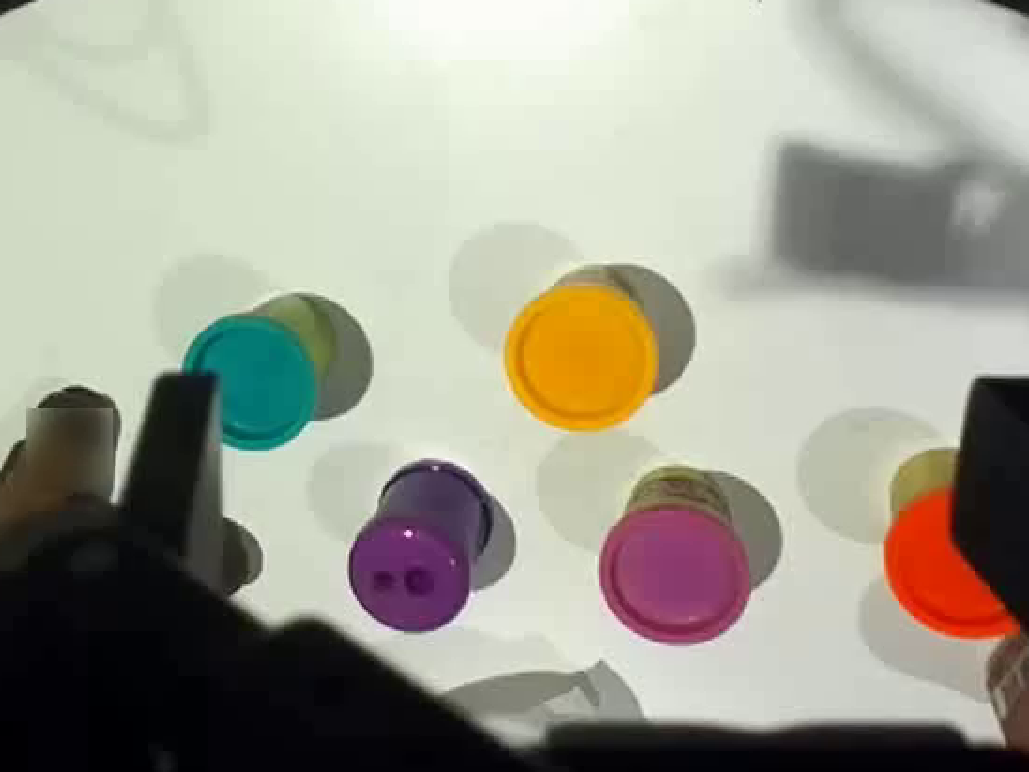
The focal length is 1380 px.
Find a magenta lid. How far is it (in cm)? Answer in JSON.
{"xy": [675, 575], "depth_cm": 47.6}
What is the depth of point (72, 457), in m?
0.542
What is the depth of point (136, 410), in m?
0.580
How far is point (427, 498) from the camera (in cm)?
50.5
